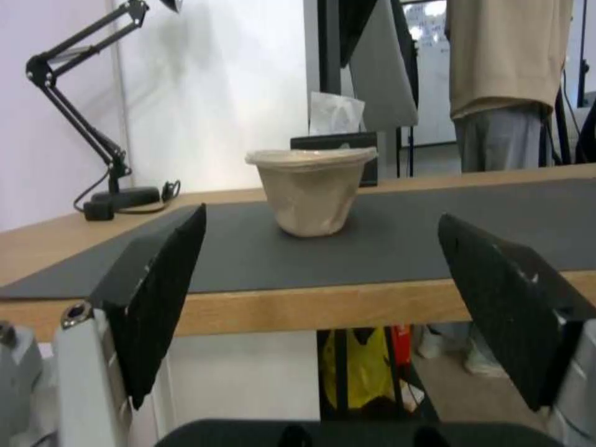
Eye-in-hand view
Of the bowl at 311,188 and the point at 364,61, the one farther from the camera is the point at 364,61.
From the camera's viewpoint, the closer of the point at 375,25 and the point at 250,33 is the point at 250,33.
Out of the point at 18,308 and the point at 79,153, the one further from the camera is the point at 79,153.
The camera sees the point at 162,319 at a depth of 0.097 m.
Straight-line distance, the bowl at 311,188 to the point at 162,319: 0.209 m.
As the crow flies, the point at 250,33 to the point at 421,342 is 1.376 m.
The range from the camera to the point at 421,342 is 1.578 m.
